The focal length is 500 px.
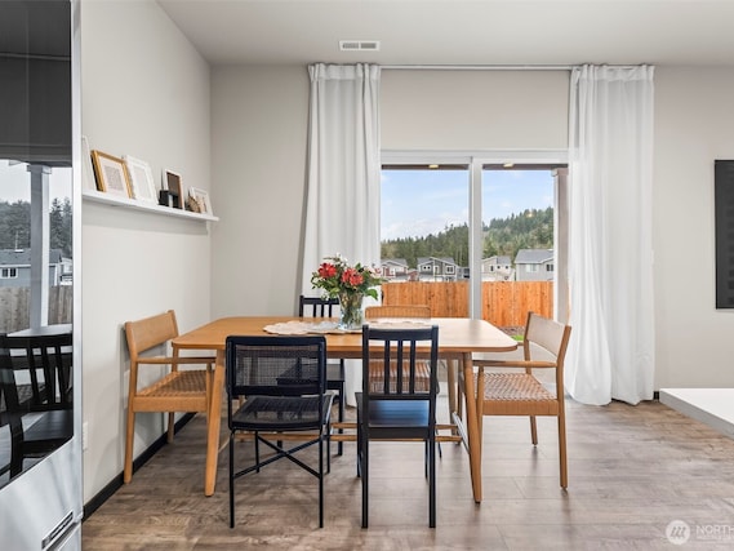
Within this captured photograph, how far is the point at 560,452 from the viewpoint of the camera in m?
2.56

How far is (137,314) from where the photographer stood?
9.47 feet

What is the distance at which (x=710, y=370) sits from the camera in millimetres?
4278

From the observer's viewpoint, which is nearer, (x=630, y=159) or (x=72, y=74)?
(x=72, y=74)

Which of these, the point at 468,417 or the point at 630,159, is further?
the point at 630,159

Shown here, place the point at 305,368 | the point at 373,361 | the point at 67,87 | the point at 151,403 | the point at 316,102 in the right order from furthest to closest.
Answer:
the point at 316,102 > the point at 373,361 > the point at 151,403 > the point at 305,368 > the point at 67,87

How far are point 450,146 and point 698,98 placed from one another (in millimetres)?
2138

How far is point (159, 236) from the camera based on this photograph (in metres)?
3.18

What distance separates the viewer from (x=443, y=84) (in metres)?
4.23

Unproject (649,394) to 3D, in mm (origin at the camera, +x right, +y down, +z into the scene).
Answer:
(2352, 988, 4174)

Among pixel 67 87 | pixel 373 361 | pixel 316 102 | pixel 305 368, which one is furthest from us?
pixel 316 102

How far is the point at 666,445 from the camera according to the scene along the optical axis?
320cm

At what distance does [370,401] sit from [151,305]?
1.49 metres

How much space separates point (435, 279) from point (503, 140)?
1316 mm

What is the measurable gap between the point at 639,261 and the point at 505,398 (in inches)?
90.5

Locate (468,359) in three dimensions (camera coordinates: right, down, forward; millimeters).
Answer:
(509, 418, 2511)

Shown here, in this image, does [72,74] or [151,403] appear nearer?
[72,74]

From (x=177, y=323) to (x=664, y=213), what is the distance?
157 inches

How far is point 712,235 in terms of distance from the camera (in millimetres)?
4227

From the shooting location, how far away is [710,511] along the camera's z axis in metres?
2.39

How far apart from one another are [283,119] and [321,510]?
3.12 meters

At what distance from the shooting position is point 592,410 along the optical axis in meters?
3.97

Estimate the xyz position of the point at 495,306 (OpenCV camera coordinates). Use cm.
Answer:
(114, 27, 443)
